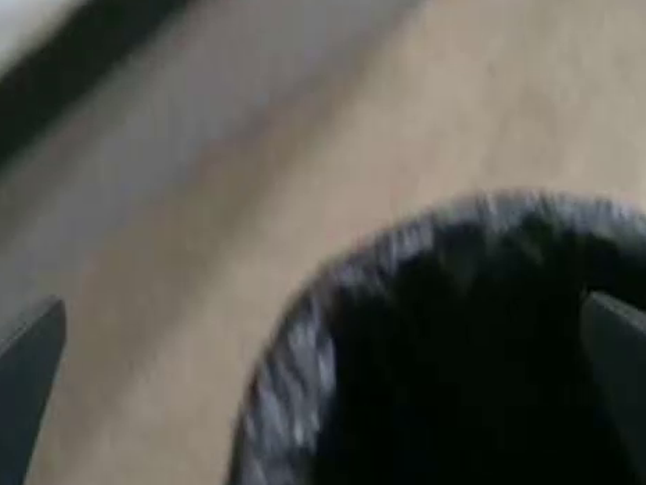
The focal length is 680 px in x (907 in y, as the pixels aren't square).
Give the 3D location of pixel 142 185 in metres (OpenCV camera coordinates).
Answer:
(-0.161, -0.038, 0.596)

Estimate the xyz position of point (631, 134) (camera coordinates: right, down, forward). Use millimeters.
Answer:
(348, -91, 813)

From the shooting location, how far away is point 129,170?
1.889ft

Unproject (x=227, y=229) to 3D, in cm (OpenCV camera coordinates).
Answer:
(-8.9, -0.8, 62.1)

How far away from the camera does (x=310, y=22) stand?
2.373ft

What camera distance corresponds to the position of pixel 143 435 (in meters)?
0.493

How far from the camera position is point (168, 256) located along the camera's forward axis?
0.593 metres

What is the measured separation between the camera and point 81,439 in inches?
18.91

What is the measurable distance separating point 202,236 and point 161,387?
12.8 cm

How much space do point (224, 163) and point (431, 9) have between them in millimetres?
354

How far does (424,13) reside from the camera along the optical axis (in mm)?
877

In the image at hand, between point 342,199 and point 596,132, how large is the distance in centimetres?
32.5

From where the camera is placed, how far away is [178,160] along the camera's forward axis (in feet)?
2.042

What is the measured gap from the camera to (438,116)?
0.768 meters

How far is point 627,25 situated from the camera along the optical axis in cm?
94.6

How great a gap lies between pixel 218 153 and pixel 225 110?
0.034 meters

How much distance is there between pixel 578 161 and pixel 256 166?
1.157 ft
